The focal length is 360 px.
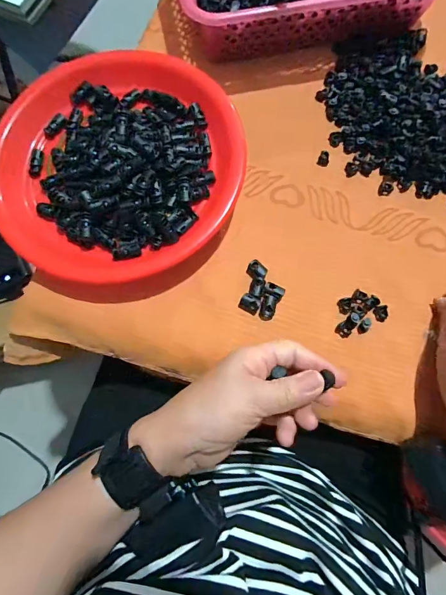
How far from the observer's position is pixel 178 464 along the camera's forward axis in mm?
251

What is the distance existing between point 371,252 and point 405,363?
11.4 cm

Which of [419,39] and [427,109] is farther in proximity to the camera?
[419,39]

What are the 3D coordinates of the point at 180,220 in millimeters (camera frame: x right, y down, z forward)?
(-42, -76, 355)

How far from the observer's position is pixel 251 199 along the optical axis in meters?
0.39

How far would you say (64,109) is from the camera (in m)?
0.39

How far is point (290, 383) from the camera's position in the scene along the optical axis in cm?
27.3

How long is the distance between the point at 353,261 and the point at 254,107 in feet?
0.68

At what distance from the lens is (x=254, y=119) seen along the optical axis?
409mm

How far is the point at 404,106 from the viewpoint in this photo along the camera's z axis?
0.40m

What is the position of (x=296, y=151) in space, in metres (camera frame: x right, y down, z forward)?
(0.082, -0.165, 0.408)

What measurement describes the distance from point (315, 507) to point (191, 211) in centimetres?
30.1

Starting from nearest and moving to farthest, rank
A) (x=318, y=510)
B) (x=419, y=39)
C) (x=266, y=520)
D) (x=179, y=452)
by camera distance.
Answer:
(x=179, y=452) < (x=266, y=520) < (x=318, y=510) < (x=419, y=39)

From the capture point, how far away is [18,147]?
1.243ft

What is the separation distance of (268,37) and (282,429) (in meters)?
0.41

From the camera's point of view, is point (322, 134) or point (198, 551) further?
point (322, 134)

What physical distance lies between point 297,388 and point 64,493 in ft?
0.62

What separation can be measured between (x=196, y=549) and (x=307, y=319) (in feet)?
0.70

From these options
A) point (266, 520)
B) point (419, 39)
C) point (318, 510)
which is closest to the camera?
point (266, 520)

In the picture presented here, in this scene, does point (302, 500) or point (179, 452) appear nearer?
point (179, 452)

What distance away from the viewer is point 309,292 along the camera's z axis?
0.37 metres

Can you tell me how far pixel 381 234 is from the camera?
38.6 cm

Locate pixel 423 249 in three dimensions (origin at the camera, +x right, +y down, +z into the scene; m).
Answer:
(0.207, -0.050, 0.381)
